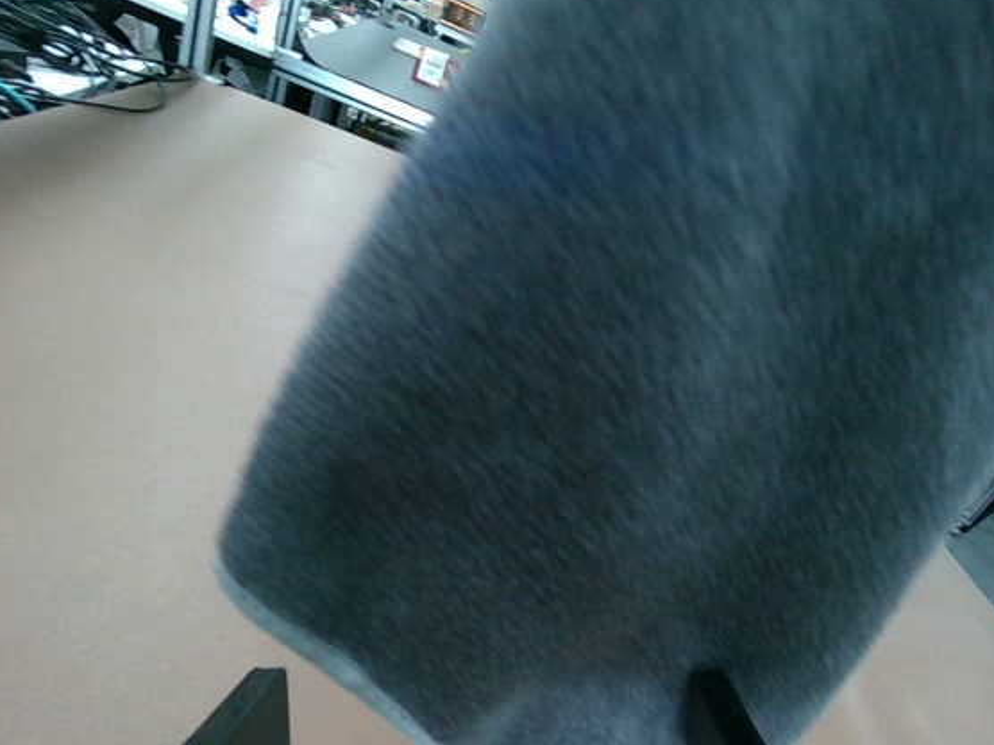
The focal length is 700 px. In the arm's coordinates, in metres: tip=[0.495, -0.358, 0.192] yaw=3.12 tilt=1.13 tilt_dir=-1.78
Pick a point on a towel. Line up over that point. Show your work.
Towel: pixel (673, 345)
Where the gripper would land: (491, 685)
Offset right in the image: about -0.001 m
Offset up in the image: about -0.001 m
Image right, in the arm's axes = (cos(yaw), sin(yaw)) = (cos(3.12), sin(3.12)) = (-1.000, 0.022)
Image up, in the arm's axes = (-sin(yaw), cos(yaw)) = (-0.022, -1.000)
Move = offset right * image right + offset up * image up = -0.001 * (-1.000, 0.022) + (-0.001) * (-0.022, -1.000) = (0.001, 0.001) m
Target = tip + move = (0.495, -0.358) + (0.001, 0.001) = (0.496, -0.357) m
Distance to move = sqrt(0.001^2 + 0.001^2) = 0.001 m
Lined up before moving (within 0.02 m)? 0.001 < 0.02, so yes
